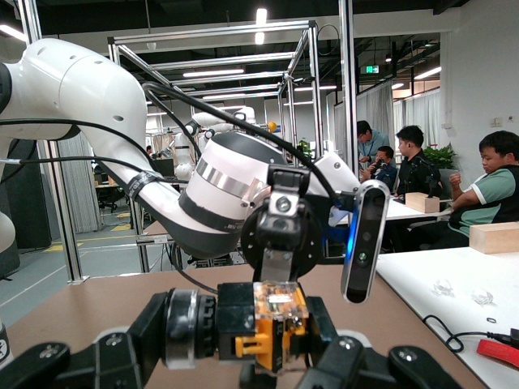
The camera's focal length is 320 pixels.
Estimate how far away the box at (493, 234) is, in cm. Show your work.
Physical size ≈ 11.7 cm
Edge pixels: (493, 224), (495, 253)
Apparent size = √((495 - 493)² + (253 - 224)²) = 29 px
Distance from the camera = focal length · physical size / apparent size = 320 · 11.7 / 29 = 129.1 cm
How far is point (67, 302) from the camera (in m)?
1.083
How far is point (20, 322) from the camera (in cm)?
97.3
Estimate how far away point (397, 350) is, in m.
0.106
